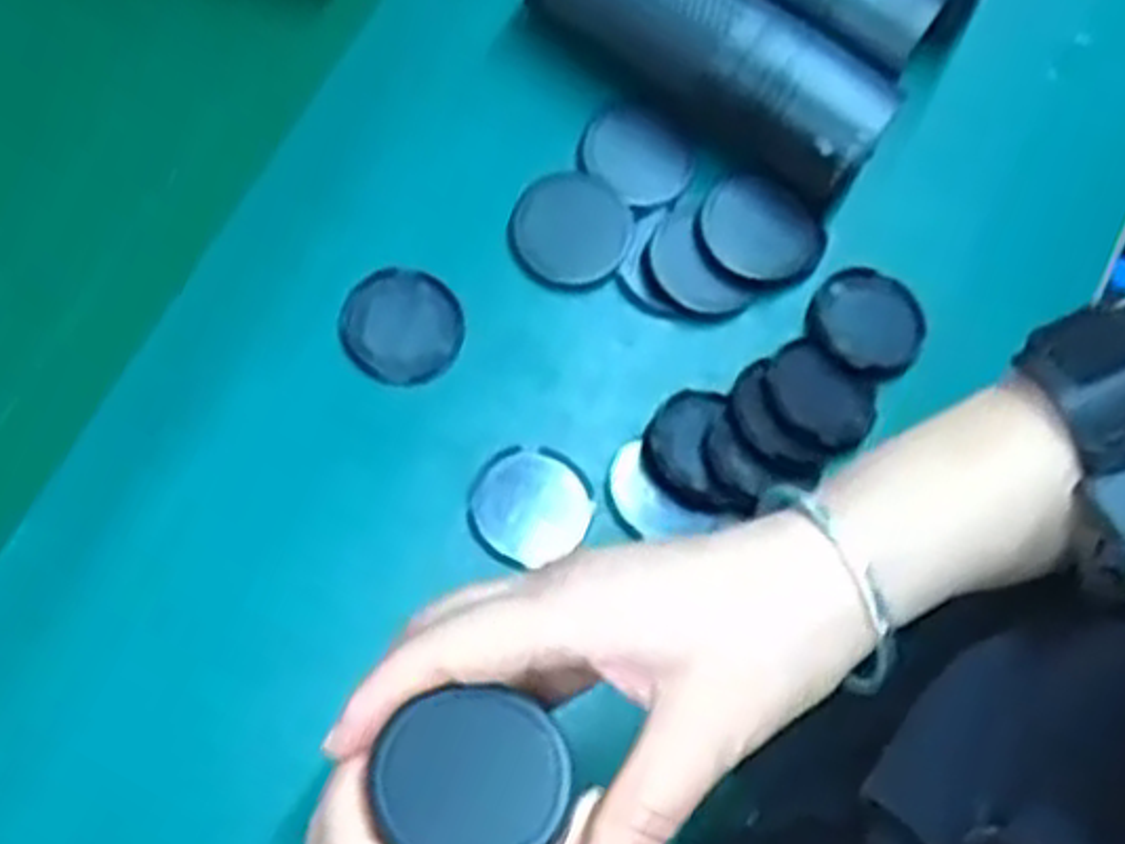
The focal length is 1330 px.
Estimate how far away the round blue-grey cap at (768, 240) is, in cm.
56.3
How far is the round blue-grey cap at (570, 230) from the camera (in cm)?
56.5
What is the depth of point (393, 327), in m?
0.546
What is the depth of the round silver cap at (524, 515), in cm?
53.7
